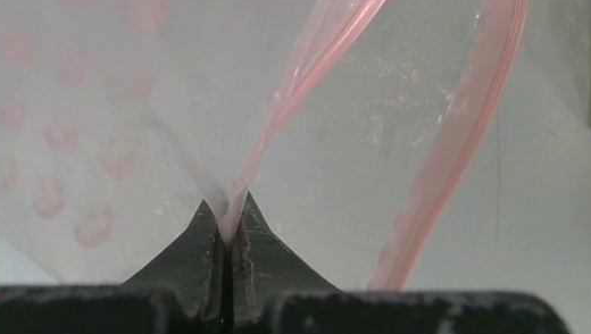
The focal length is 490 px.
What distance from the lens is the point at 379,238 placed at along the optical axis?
365 millimetres

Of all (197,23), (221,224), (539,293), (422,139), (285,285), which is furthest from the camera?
(539,293)

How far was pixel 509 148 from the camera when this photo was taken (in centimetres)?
37.2

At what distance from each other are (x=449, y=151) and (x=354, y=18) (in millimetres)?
117

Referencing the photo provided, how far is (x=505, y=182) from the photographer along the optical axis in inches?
14.80

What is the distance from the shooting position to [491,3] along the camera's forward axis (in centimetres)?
35.2

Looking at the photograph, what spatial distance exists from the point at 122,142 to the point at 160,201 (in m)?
0.05

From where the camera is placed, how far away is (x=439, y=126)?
359 mm

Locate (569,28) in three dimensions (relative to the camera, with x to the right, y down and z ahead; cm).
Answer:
(19.3, -9.9, 36.6)

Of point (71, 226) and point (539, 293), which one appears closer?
point (71, 226)

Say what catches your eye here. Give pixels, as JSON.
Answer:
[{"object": "clear zip-top bag", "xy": [93, 40]}]

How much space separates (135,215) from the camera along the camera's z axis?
33.4 centimetres

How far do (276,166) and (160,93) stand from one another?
9.4cm

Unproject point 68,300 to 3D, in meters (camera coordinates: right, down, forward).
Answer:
(-0.016, 0.009, 0.033)

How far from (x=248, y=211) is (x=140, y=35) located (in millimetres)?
231

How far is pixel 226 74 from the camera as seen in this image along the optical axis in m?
0.33

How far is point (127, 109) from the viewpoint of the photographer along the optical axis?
1.049 feet

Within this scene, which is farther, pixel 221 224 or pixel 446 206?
pixel 446 206
